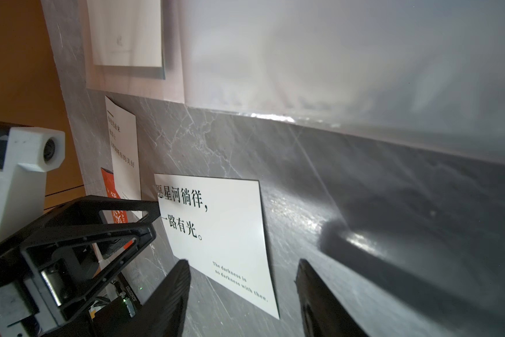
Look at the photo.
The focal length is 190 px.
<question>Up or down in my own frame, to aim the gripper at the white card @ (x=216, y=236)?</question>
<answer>Move down.</answer>
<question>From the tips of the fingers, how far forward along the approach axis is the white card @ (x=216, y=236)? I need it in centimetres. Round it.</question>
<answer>Still 6 cm.</answer>
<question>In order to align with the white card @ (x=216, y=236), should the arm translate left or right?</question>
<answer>My answer: left.</answer>
